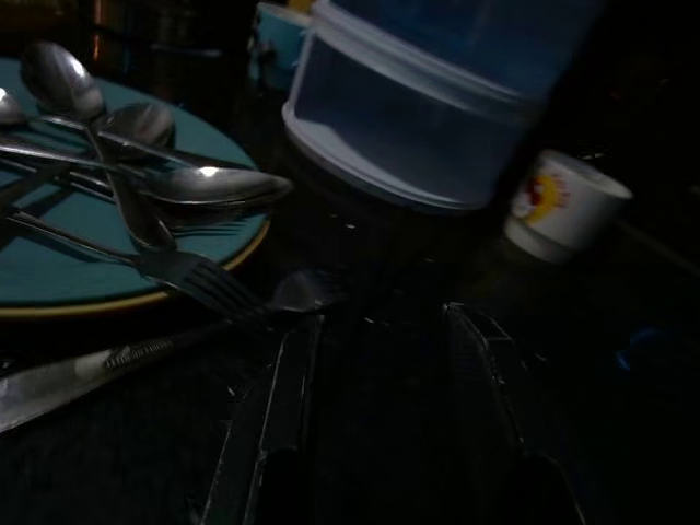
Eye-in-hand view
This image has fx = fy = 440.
<question>The point at (331, 125) vs the point at (277, 272), which is nearer the lens? Answer in a sentence.</question>
<answer>In the comparison between the point at (331, 125) and the point at (277, 272), the closer to the camera is the point at (277, 272).</answer>
<question>What's the distance between the point at (273, 286) and the point at (160, 252)? Answer in a sentence.</question>
<answer>The segment joining the point at (273, 286) and the point at (160, 252) has a length of 7.2 cm.</answer>
<question>I need to know if the point at (427, 93) is closer than 53 cm to the camera.</question>
<answer>yes</answer>
<question>For this image, is the camera closer to the point at (273, 286) or not, when compared with the point at (220, 286)?</question>
<answer>no</answer>
